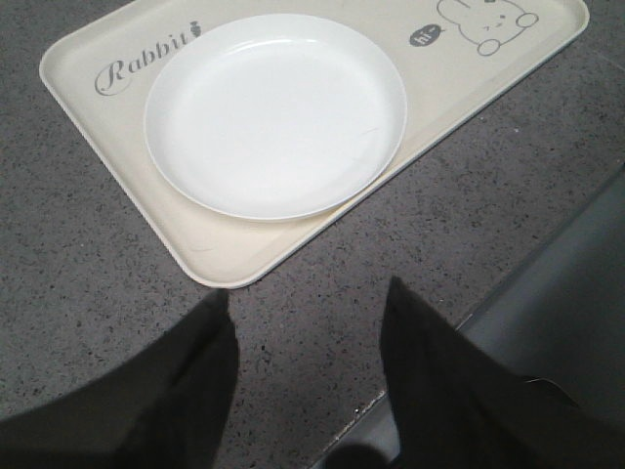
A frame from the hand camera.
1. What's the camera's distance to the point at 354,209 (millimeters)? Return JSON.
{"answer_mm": 319}
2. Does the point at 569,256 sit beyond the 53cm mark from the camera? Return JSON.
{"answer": false}
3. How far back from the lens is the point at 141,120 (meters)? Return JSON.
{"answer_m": 0.359}
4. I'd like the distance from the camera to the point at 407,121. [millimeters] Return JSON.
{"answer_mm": 351}
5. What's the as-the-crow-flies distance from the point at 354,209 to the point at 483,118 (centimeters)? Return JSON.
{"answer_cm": 12.1}
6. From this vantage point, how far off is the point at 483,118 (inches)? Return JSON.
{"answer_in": 13.8}
